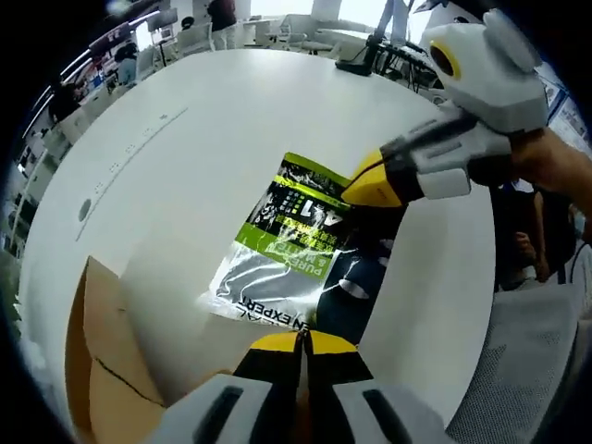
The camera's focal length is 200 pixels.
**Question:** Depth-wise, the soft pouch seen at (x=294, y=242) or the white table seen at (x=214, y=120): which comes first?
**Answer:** the soft pouch

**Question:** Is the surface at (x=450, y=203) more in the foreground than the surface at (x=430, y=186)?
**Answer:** no

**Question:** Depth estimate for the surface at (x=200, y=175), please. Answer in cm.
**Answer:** 18.4 cm

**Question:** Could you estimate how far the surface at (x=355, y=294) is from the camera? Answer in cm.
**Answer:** 14.7 cm

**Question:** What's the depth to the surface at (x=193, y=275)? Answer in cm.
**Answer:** 14.7 cm

